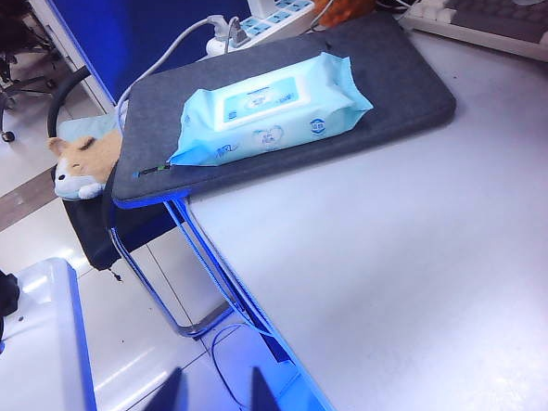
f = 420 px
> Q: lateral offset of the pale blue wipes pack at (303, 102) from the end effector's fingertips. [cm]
Roughly 5.3 cm to the right for the pale blue wipes pack.
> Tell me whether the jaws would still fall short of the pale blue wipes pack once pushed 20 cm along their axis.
yes
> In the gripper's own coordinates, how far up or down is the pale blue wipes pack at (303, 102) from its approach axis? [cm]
The TCP, moving up or down in gripper coordinates to center on the pale blue wipes pack at (303, 102), needs to go 6.0 cm down.
